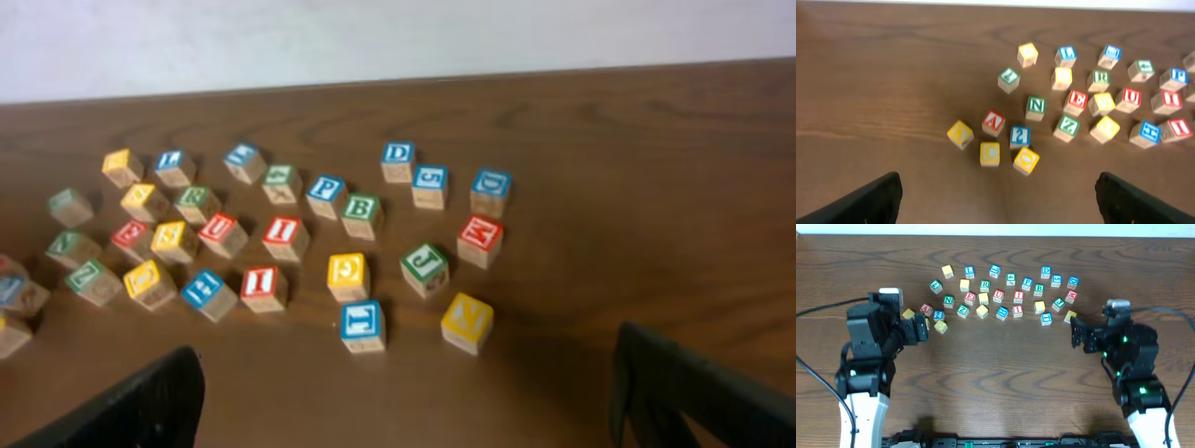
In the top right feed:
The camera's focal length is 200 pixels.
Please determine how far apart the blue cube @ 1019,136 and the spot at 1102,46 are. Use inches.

11.6

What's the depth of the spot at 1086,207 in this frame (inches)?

12.1

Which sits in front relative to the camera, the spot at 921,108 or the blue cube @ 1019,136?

blue cube @ 1019,136

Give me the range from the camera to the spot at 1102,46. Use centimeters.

44.4

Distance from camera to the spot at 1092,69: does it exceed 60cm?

No.

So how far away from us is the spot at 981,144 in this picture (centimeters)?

31.4

